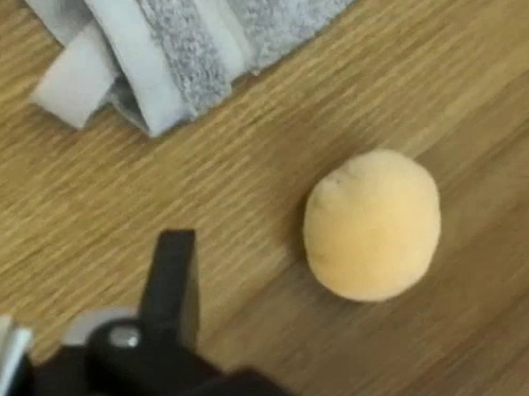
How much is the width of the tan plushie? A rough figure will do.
about 47 mm
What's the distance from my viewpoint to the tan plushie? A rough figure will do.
about 259 mm
